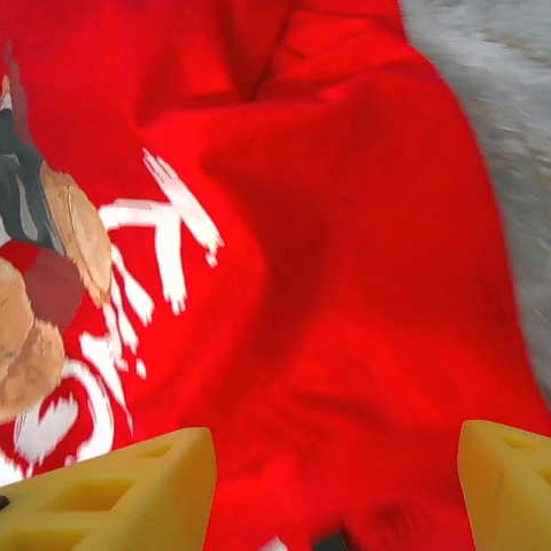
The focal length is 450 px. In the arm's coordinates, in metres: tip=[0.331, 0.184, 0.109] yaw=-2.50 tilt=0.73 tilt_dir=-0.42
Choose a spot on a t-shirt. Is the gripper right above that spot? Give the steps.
T-shirt: pixel (277, 163)
Going straight down, the gripper lands at: (420, 407)
Gap right in the picture ≈ -0.038 m
Gap up in the picture ≈ 0.087 m
Picture right, in the arm's axes = (cos(yaw), sin(yaw)) = (cos(-2.50), sin(-2.50)) = (-0.801, -0.598)
Picture up, in the arm's axes = (-sin(yaw), cos(yaw)) = (0.598, -0.801)
Move = gap right * picture right + gap up * picture up = -0.038 * (-0.801, -0.598) + 0.087 * (0.598, -0.801) = (0.082, -0.047) m
Target = tip + move = (0.331, 0.184) + (0.082, -0.047) = (0.413, 0.137) m
Distance to move = sqrt(0.082^2 + (-0.047)^2) = 0.095 m
Lined up (within 0.02 m)? 0.095 >= 0.02, so no
